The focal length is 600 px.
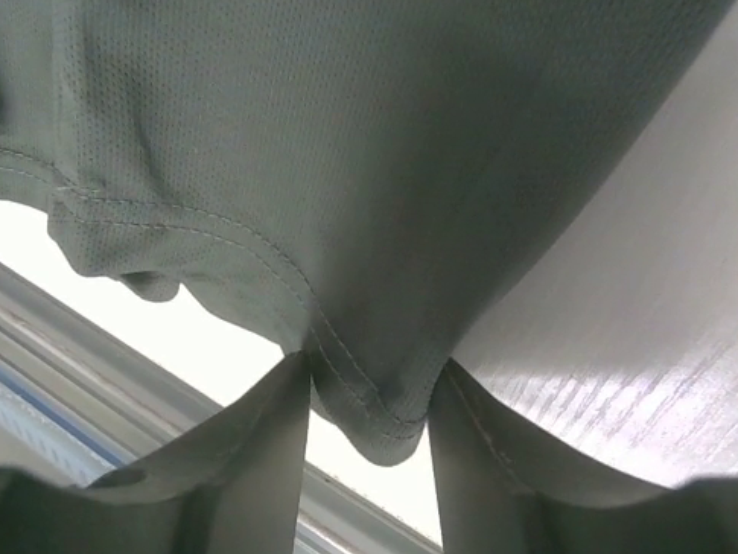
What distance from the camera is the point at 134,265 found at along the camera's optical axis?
155 mm

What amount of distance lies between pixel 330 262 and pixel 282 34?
0.051m

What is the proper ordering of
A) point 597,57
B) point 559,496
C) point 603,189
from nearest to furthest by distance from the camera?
point 559,496 → point 597,57 → point 603,189

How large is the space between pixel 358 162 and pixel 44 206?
12.6 cm

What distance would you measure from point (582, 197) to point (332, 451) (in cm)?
13.5

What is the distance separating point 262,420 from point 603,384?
0.085 metres

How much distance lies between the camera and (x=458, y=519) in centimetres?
9.7

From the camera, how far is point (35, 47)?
0.163 meters

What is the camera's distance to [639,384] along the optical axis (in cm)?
13.3

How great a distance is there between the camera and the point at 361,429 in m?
0.148

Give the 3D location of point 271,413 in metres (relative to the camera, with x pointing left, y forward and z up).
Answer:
(0.016, 0.099, -0.023)

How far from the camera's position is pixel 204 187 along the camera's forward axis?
0.481ft

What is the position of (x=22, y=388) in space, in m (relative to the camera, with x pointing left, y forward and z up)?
(0.192, 0.322, -0.062)

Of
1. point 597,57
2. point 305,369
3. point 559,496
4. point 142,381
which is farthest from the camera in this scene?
point 142,381

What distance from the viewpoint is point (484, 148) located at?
0.110m

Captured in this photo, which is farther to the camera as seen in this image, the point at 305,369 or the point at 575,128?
the point at 305,369

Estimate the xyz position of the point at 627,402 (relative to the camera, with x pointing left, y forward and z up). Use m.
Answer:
(-0.062, 0.137, -0.030)

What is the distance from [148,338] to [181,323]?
26 mm

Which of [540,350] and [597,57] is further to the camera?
[540,350]

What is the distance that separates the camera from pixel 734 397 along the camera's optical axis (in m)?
0.123

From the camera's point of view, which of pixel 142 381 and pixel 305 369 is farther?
pixel 142 381

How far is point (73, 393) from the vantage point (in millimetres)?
292

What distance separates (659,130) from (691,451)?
7.8cm
